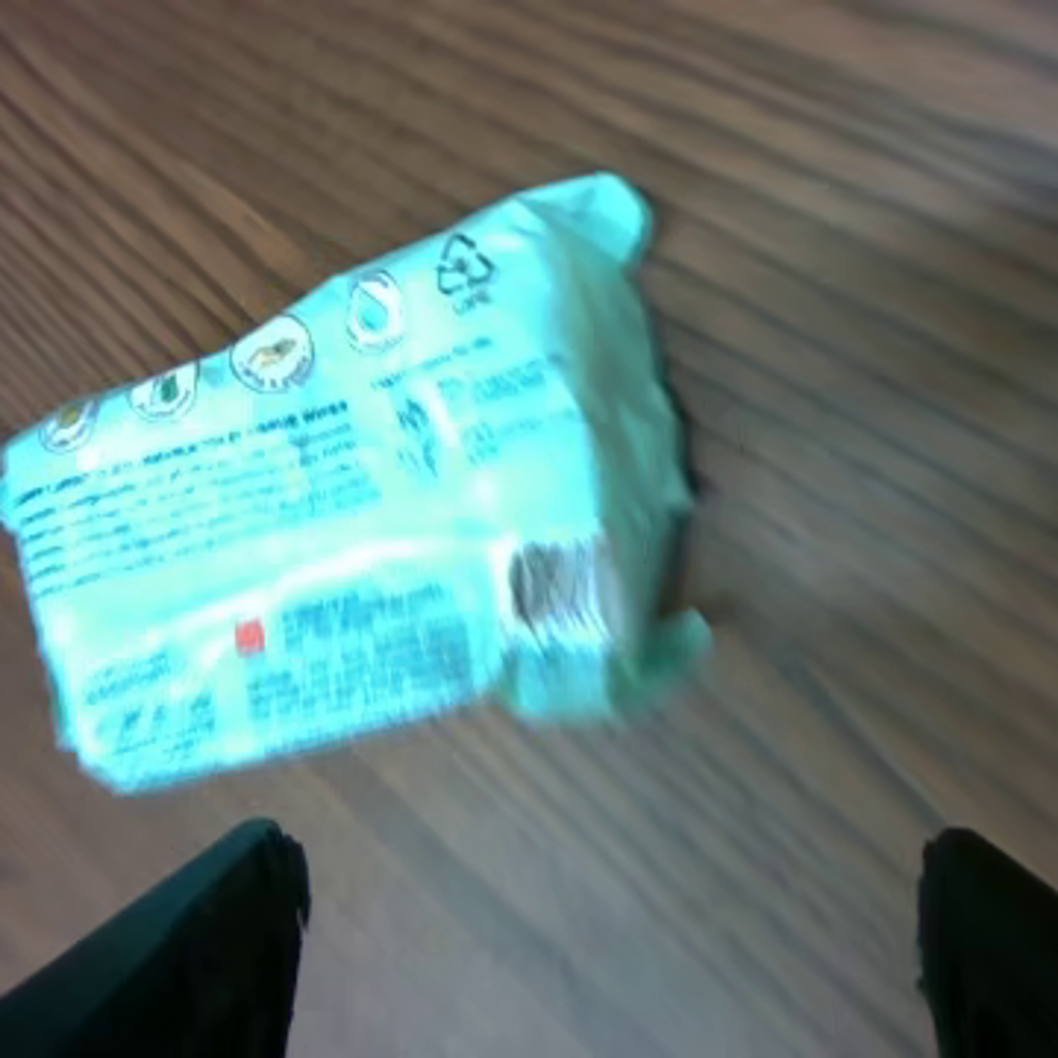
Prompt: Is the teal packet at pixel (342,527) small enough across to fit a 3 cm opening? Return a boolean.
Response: false

